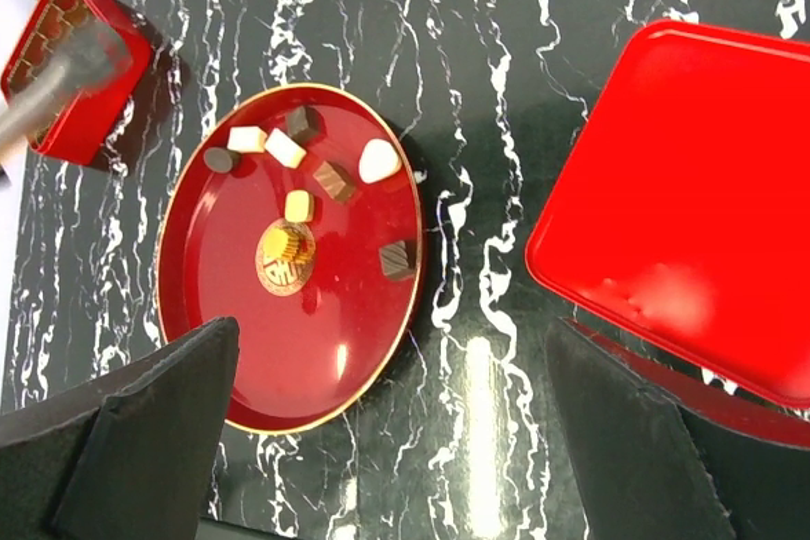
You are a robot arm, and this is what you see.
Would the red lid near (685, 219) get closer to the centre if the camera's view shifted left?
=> no
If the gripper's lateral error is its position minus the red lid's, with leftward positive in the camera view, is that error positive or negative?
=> positive
